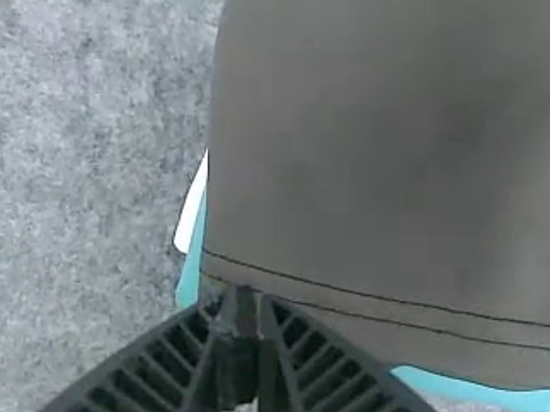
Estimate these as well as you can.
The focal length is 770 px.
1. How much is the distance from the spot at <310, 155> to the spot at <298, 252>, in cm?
3 centimeters
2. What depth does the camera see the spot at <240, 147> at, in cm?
24 centimeters
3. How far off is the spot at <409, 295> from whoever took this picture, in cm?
24 centimeters
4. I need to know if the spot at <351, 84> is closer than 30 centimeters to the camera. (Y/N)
Y
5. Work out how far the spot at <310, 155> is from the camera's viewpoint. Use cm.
24 centimeters
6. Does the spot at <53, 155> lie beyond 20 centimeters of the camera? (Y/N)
Y
